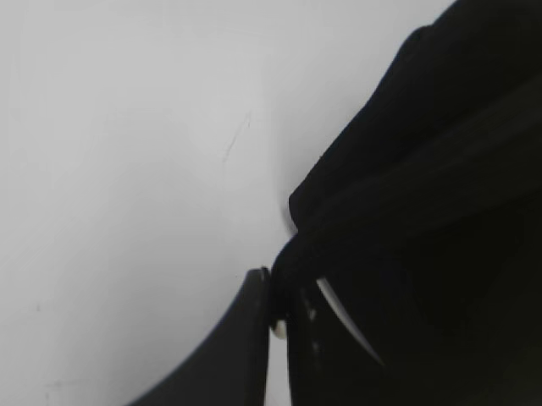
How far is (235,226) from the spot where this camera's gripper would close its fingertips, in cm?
17.1

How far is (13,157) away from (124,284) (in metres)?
0.14

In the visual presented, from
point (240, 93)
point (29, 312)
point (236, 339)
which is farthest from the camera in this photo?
point (240, 93)

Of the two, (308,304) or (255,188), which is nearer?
(308,304)

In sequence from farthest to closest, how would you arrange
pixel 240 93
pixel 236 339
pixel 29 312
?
pixel 240 93
pixel 29 312
pixel 236 339

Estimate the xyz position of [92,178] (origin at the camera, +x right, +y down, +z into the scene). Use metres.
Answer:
(-0.130, -0.009, 0.301)

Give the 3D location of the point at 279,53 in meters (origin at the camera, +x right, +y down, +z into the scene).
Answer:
(0.005, -0.123, 0.372)

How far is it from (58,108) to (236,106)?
14.1 cm

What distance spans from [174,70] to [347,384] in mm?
335

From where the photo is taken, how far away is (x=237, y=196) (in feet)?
0.99

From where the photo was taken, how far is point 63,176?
0.991 feet

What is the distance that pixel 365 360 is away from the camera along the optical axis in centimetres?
7.5

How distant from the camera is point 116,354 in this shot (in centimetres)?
24.4

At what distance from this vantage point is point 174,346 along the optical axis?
24.7 cm

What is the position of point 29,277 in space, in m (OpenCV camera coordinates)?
(-0.154, 0.055, 0.264)

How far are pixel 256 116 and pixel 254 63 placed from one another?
0.194 ft

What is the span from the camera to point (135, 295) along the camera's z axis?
260 mm

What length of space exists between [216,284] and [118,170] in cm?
11.4

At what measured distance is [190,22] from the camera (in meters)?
0.39

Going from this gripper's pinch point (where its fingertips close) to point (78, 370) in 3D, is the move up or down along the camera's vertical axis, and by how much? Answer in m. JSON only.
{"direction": "down", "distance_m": 0.070}

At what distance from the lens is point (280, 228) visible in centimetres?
29.1

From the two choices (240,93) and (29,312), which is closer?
(29,312)

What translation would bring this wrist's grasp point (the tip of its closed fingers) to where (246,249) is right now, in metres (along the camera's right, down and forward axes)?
(-0.020, 0.007, 0.161)

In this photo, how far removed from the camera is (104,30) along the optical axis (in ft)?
1.25

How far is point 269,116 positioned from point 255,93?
1.07 inches

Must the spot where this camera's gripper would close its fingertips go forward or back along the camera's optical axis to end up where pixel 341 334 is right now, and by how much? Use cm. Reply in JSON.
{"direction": "back", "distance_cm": 3.6}

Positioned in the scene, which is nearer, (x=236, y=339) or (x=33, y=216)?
(x=236, y=339)
